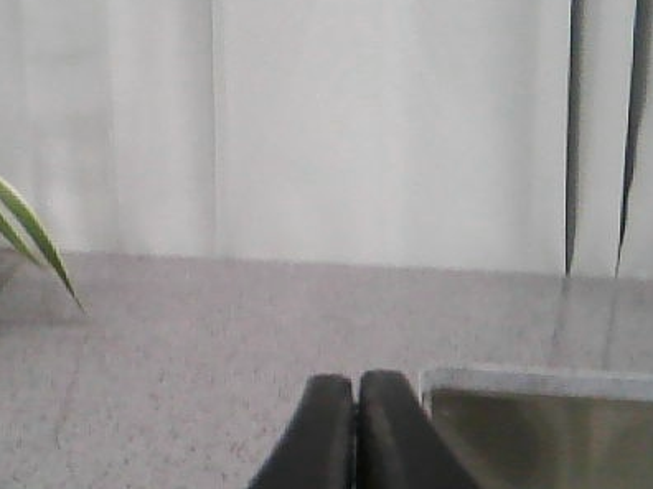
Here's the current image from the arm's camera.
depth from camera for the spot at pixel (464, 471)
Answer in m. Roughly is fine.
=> That's 0.09m.
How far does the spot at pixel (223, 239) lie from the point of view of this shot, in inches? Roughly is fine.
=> About 26in from the camera.
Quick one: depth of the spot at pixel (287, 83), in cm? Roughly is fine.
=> I'd estimate 62cm.
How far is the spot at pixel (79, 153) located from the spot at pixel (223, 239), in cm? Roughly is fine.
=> Straight line: 14cm.
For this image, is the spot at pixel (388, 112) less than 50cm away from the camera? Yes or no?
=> no
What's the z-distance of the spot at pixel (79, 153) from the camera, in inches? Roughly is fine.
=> Around 26in.
